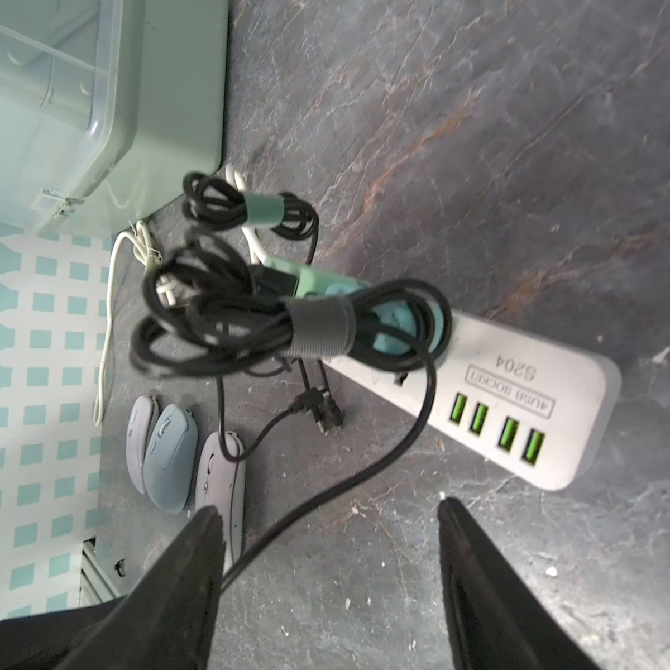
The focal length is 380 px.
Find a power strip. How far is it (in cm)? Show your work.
Location: (526, 394)
Edge pixels: (501, 465), (541, 338)
Apparent span = √((541 - 501)² + (465 - 338)²) = 133 px
True span ≈ 5.0 cm
Distance = focal length × true span / apparent span = 380 × 5.0 / 133 = 14.3 cm
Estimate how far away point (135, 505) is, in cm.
51.1
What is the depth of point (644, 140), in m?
0.15
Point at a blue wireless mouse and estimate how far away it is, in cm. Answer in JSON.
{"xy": [173, 440], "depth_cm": 37.9}
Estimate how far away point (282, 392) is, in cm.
30.2
